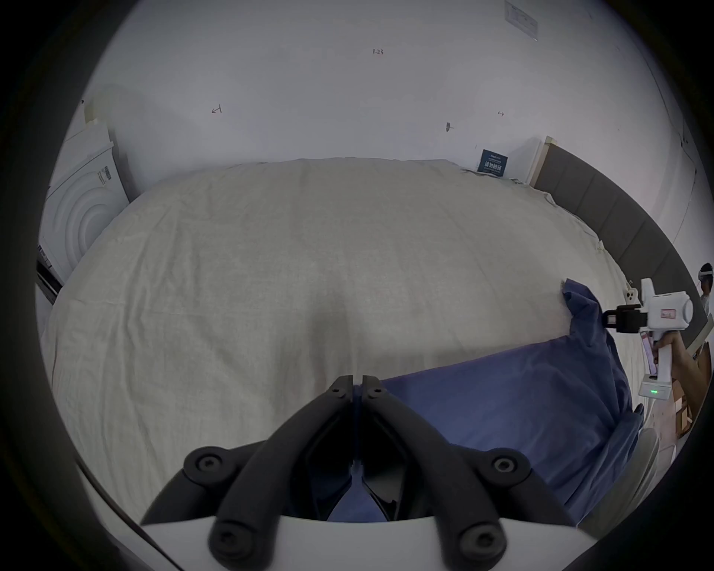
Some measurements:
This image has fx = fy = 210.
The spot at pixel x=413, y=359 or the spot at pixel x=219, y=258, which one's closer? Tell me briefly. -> Pretty sure it's the spot at pixel x=413, y=359.
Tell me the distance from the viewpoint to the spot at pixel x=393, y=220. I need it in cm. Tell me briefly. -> It's 38.9 cm away.
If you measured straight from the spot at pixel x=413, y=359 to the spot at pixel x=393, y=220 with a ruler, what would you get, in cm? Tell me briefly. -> They're about 27.0 cm apart.
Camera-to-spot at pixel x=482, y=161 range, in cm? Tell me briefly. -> Approximately 81.0 cm.
